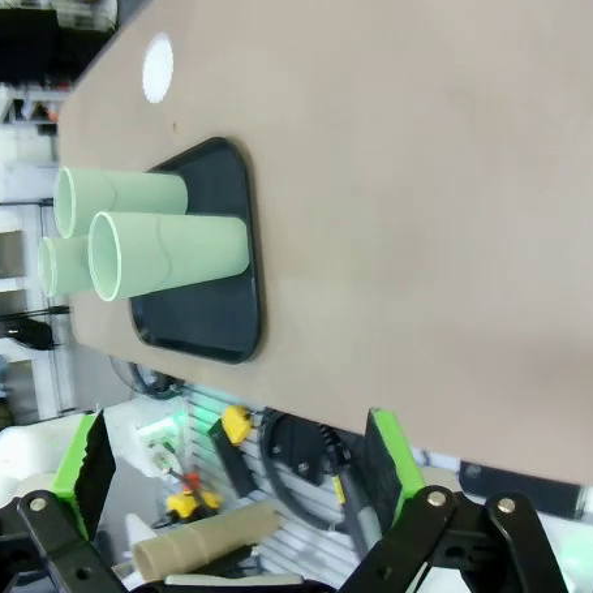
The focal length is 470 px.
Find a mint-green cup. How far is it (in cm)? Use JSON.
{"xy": [142, 253], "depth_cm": 42.6}
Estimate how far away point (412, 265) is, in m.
0.352
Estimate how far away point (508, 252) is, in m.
0.283
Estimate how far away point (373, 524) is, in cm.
54.6
